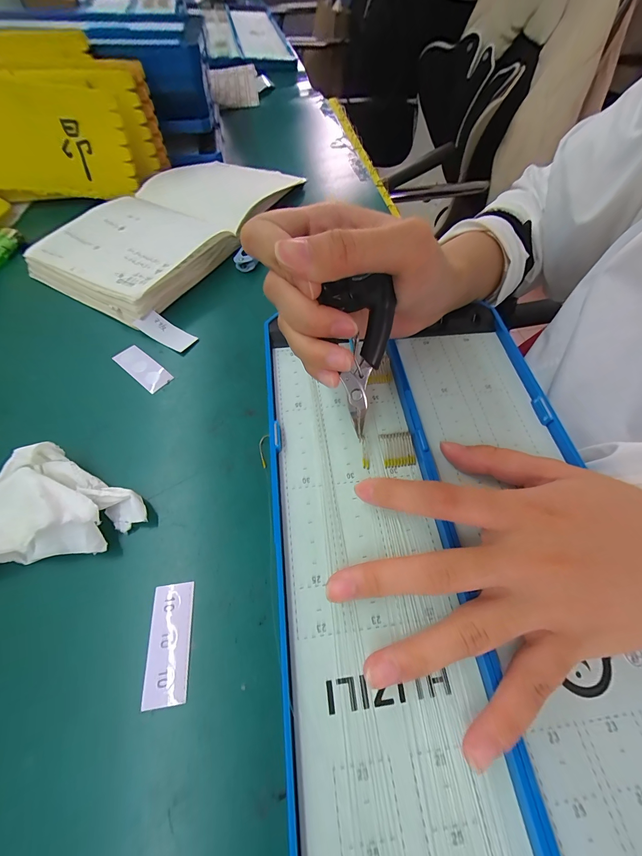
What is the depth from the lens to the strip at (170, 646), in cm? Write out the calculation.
Edge pixels: (172, 584), (163, 709)
Actual size parallel to the image plane ~ 5.7 cm
Apparent size = sqrt((172 - 163)**2 + (709 - 584)**2) = 125 px
Focal length ~ 310 px
Depth = focal length * actual size / apparent size = 310 * 5.7 / 125 = 14.1 cm
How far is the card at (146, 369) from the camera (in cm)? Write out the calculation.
Edge pixels: (123, 350), (164, 387)
Actual size parallel to the image plane ~ 3.8 cm
Apparent size = sqrt((164 - 123)**2 + (387 - 350)**2) = 55 px
Depth = focal length * actual size / apparent size = 310 * 3.8 / 55 = 21.4 cm
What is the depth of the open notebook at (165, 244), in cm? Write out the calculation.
Edge pixels: (67, 296), (276, 171)
Actual size parallel to the image plane ~ 22.9 cm
Apparent size = sqrt((276 - 67)**2 + (296 - 171)**2) = 244 px
Depth = focal length * actual size / apparent size = 310 * 22.9 / 244 = 29.1 cm
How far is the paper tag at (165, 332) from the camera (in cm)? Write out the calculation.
Edge pixels: (142, 318), (190, 347)
Actual size parallel to the image plane ~ 4.2 cm
Apparent size = sqrt((190 - 142)**2 + (347 - 318)**2) = 56 px
Depth = focal length * actual size / apparent size = 310 * 4.2 / 56 = 23.2 cm
